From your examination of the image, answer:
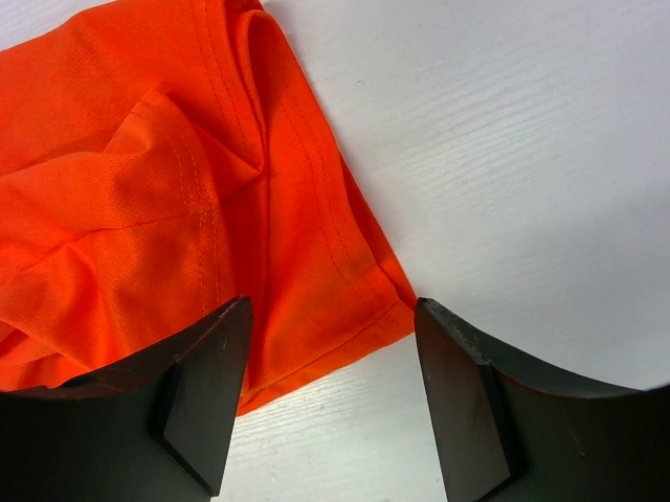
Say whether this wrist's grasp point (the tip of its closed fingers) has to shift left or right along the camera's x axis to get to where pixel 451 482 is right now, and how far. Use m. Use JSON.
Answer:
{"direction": "right", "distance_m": 0.030}

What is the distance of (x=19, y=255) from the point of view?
0.635 feet

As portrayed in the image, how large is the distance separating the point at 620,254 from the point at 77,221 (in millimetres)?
233

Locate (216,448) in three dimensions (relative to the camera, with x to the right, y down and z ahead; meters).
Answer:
(-0.030, 0.053, 0.108)

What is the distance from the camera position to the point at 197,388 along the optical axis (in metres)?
0.094

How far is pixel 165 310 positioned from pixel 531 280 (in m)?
0.161

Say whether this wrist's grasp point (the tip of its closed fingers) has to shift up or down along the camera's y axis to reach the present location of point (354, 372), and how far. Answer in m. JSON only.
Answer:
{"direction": "down", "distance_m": 0.041}

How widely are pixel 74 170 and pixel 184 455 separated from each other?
123 mm

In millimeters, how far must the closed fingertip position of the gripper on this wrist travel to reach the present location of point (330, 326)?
50

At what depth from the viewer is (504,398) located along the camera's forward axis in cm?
6.9

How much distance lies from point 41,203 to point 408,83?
16.4 cm

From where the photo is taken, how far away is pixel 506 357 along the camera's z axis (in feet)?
0.288

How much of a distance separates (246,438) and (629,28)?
0.860 ft

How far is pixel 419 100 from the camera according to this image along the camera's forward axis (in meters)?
0.185

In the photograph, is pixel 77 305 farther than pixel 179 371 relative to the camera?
Yes

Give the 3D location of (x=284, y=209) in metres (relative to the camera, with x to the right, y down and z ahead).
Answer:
(-0.022, -0.019, 0.196)

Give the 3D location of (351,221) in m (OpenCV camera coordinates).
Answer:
(0.009, -0.013, 0.184)

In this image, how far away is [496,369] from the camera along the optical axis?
80 mm

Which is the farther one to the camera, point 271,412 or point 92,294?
point 271,412

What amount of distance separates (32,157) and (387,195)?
0.563 ft

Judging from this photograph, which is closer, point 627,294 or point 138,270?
point 138,270

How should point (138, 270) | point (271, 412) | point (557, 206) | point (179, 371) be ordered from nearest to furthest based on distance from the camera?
point (179, 371)
point (138, 270)
point (557, 206)
point (271, 412)

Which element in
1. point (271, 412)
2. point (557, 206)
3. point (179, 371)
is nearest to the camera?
point (179, 371)

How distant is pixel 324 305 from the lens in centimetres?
19.5

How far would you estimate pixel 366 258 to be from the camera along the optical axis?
7.34 inches

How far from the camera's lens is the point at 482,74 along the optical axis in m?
0.180

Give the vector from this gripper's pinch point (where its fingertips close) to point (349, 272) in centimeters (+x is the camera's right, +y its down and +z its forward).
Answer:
(0.8, -1.0, 4.2)
